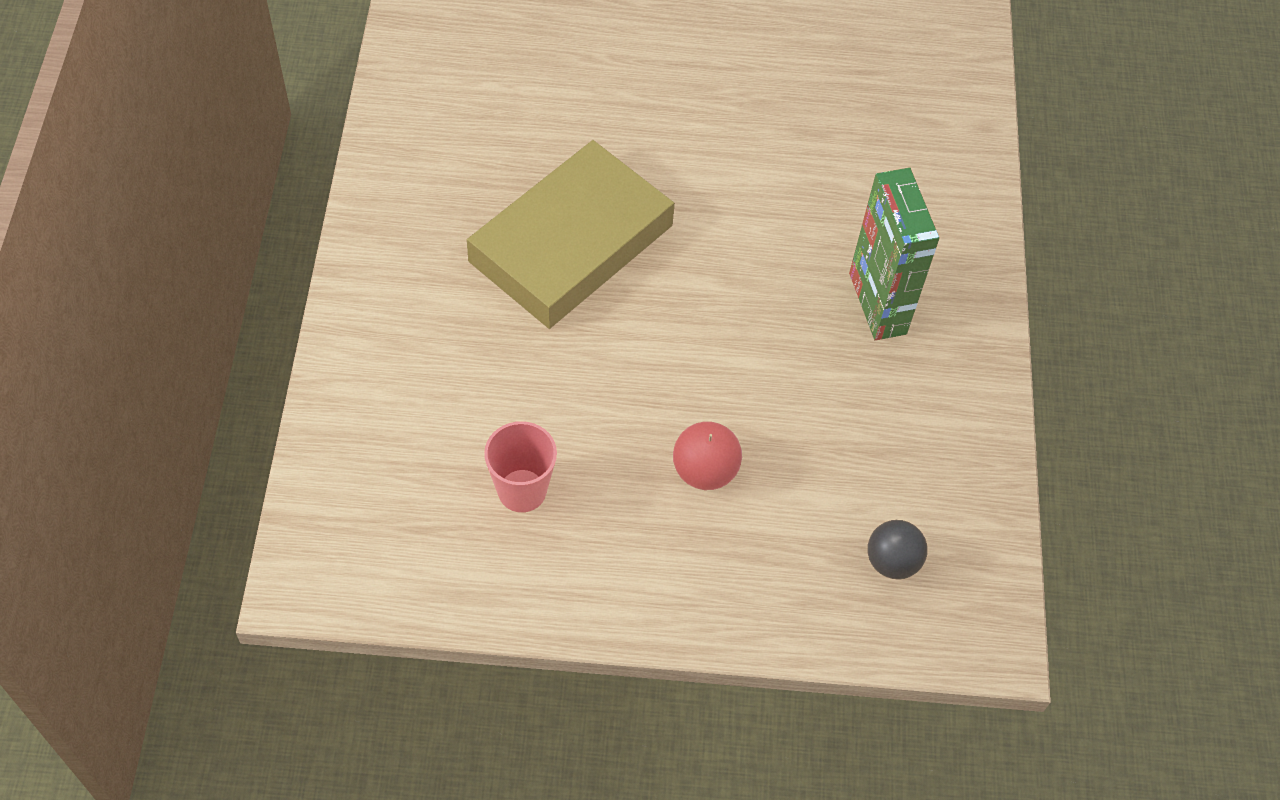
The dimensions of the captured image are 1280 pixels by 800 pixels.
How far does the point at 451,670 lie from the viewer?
7.161 feet

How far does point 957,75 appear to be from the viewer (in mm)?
1901

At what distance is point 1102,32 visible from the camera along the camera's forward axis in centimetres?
281.9

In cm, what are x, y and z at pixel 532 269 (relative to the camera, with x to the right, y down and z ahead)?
(-11.1, -13.5, 168.6)

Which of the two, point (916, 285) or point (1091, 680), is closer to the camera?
point (916, 285)

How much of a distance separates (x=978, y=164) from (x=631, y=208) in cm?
40.8

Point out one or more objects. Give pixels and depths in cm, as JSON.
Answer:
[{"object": "cup", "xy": [521, 463], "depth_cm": 160.2}, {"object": "box", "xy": [893, 253], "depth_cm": 159.7}]

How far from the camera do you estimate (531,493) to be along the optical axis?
1.546m

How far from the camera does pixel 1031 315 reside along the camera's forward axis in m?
2.513

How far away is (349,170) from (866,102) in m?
0.591

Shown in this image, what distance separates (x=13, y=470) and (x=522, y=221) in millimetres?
564

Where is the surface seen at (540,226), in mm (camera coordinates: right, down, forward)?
(-104, -182, 1714)

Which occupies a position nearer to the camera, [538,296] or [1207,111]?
[538,296]

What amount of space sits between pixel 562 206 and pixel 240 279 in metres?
0.854

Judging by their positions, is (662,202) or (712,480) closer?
(712,480)

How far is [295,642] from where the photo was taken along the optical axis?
5.012 ft

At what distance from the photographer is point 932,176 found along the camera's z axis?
1824mm

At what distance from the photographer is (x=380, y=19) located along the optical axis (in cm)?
190.7
